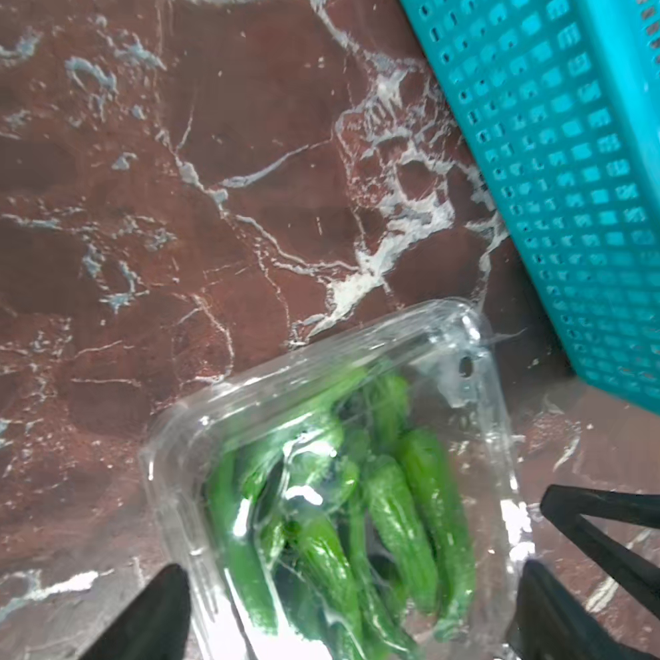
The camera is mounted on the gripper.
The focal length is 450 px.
side offset from the fingertips to the teal basket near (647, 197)	11.8 cm right
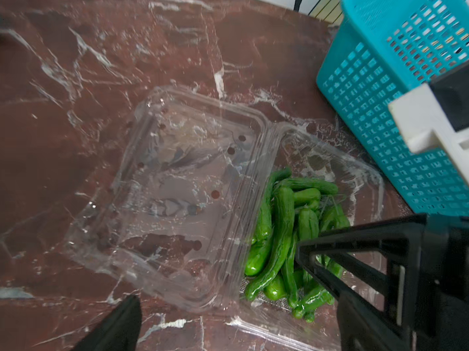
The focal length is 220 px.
side offset from the fingertips to the container near (162, 231)	7.0 cm left
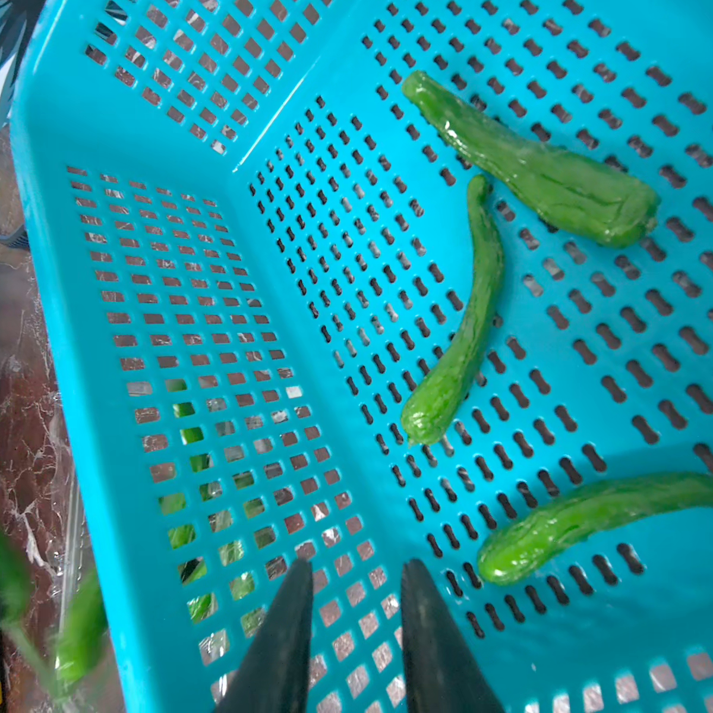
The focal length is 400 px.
side offset from the fingertips to the green pepper near (579, 194)	7.8 cm right
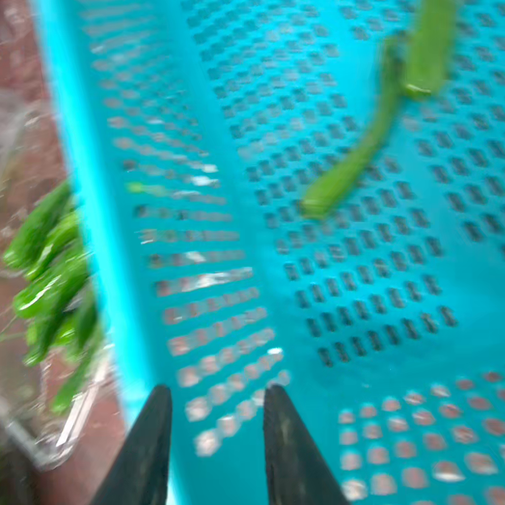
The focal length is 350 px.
side offset from the fingertips to the green pepper near (328, 189)	6.2 cm right
